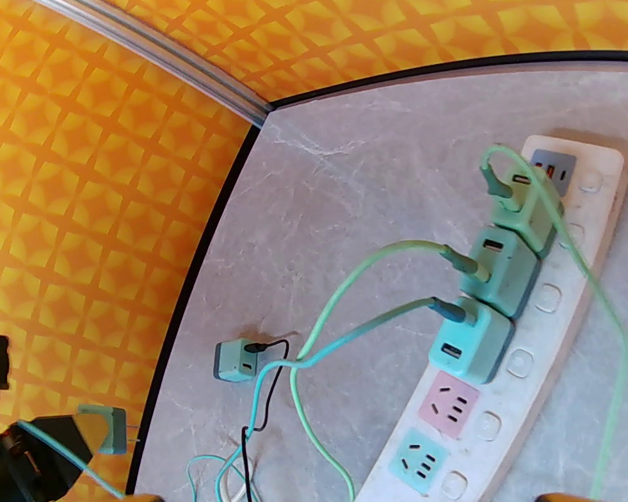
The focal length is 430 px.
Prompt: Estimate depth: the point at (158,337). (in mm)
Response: 630

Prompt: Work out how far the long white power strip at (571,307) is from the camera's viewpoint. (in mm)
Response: 213

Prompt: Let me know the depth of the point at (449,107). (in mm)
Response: 383

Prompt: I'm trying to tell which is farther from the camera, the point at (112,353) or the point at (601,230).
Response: point at (112,353)

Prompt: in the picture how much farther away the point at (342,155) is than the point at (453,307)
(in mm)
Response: 268

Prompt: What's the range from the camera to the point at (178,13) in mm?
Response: 484

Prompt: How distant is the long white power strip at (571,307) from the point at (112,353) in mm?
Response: 596

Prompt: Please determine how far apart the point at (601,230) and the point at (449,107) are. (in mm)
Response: 212

